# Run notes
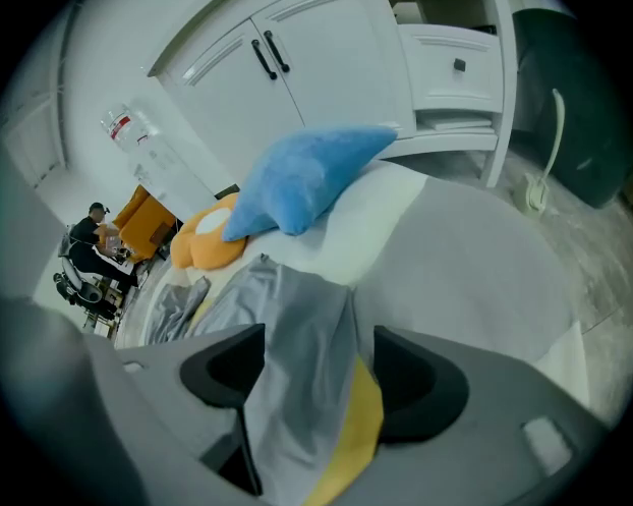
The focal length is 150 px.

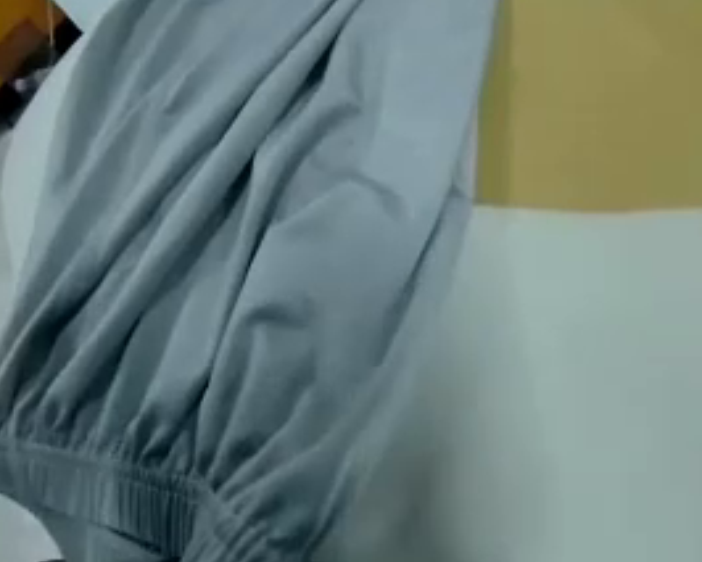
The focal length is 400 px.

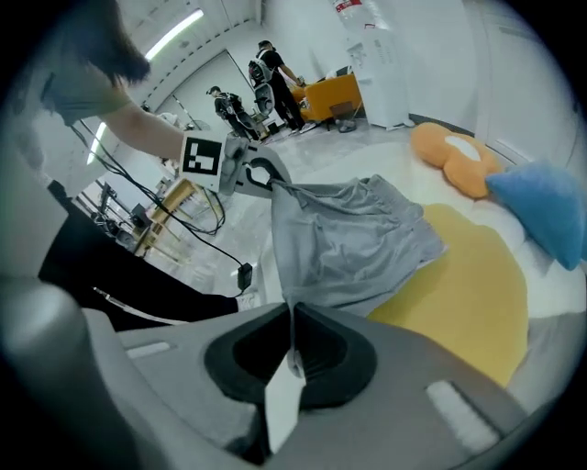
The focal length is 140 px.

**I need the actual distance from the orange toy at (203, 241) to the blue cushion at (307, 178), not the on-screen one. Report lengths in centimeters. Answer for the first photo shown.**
29.6cm

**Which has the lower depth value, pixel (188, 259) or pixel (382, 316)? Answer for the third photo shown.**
Pixel (382, 316)

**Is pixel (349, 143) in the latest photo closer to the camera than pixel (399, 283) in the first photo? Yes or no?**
No

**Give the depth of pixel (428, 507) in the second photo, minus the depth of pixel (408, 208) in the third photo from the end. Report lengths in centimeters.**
-13.2cm

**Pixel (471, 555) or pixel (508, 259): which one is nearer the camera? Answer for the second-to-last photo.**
Pixel (471, 555)

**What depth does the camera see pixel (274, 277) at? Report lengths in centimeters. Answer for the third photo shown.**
30.6cm

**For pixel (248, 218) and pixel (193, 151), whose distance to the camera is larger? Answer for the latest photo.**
Pixel (248, 218)

